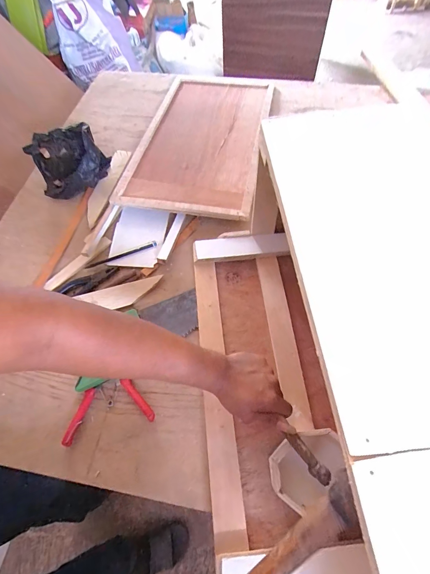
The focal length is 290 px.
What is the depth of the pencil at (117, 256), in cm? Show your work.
Edges: (87, 268), (156, 243)
Physical size parallel to the image plane ≈ 17.1 cm
Size in the image = √((156 − 87)² + (268 − 243)²) = 73 px
Distance from the camera = focal length × physical size ÷ size in the image = 290 × 17.1 ÷ 73 = 67.9 cm
